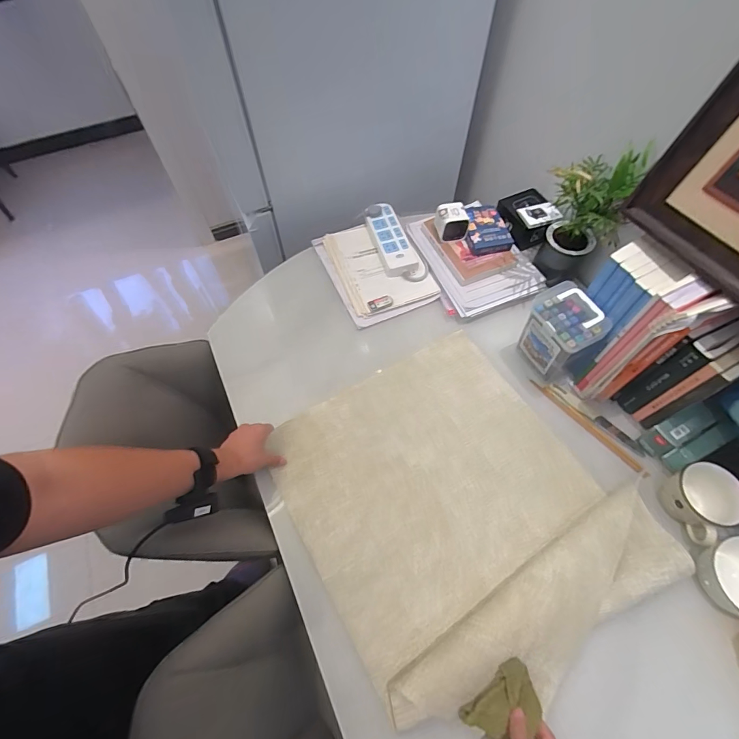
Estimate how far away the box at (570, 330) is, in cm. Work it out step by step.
Opposite edges: (527, 362), (592, 301)
Actual size ≈ 17.3 cm
Apparent size = sqrt((592 - 527)^2 + (362 - 301)^2) = 89 px
Focal length ≈ 390 px
Distance from the camera = focal length * actual size / apparent size = 390 * 17.3 / 89 = 75.8 cm
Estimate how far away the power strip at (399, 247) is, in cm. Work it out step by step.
Opposite edges: (370, 205), (414, 282)
Actual size ≈ 21.9 cm
Apparent size = sqrt((414 - 370)^2 + (282 - 205)^2) = 89 px
Distance from the camera = focal length * actual size / apparent size = 390 * 21.9 / 89 = 96.0 cm
